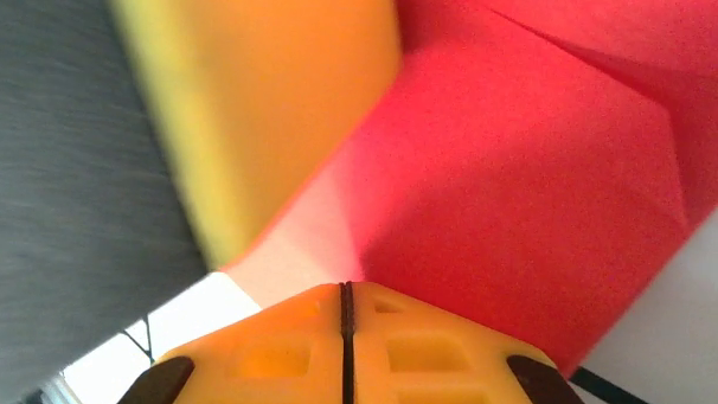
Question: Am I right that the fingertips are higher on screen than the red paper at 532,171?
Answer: no

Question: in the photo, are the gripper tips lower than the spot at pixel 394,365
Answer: no

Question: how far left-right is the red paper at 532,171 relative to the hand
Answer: 1.0 in to the right

